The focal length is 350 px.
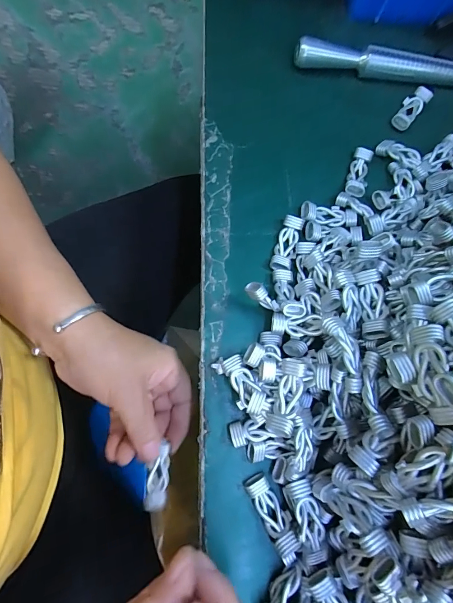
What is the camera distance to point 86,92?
1174 millimetres

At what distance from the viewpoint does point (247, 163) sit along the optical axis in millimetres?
284

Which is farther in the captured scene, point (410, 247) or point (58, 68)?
point (58, 68)

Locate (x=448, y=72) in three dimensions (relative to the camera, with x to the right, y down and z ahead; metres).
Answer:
(0.197, -0.204, 0.307)

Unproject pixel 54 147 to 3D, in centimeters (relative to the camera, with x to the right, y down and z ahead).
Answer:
(-55.3, -49.8, 111.3)

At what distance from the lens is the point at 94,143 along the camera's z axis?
43.87 inches

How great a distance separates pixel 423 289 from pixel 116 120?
1.211 metres

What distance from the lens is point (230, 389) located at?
0.782 ft

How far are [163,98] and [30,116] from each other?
437 mm

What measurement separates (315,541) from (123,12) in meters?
1.686

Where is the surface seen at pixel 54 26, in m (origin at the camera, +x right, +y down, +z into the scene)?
(-0.646, -1.035, 1.300)

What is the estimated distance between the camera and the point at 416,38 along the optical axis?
341mm

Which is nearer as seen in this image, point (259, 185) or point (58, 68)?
point (259, 185)

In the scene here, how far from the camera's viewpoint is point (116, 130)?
112.6 centimetres

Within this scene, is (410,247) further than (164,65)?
No

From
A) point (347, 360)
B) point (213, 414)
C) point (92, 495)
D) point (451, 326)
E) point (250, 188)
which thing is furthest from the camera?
point (92, 495)

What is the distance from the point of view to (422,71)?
30.5cm

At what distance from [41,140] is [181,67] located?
53.8 centimetres

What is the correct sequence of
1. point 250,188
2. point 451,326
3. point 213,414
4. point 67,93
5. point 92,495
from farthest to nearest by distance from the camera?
1. point 67,93
2. point 92,495
3. point 250,188
4. point 213,414
5. point 451,326

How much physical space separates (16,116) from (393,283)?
1.315 m

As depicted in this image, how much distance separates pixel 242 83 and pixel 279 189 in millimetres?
110

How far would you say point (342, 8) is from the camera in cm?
32.3

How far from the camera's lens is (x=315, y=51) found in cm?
29.1
